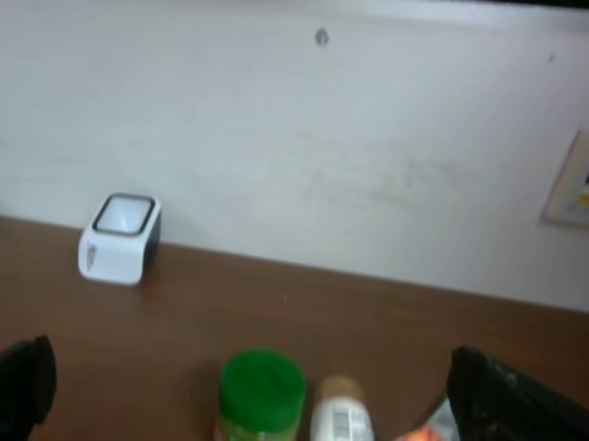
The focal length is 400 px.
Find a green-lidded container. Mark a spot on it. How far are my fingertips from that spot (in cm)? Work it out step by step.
Where the fingertips would meet: pixel (241, 365), depth ≈ 9.5 cm
Green-lidded container: pixel (263, 384), depth ≈ 30.0 cm
Forward = object depth - fingertip depth = 30.0 - 9.5 = 20.5 cm
Right of the fingertips ≈ 1.6 cm
Down from the fingertips ≈ 9.0 cm
Straight-line distance = √(forward² + right² + down²) = √(20.5² + 1.6² + 9.0²) = 22.4 cm
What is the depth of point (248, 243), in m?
0.65
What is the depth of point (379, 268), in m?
0.62
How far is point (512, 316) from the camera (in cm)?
56.1
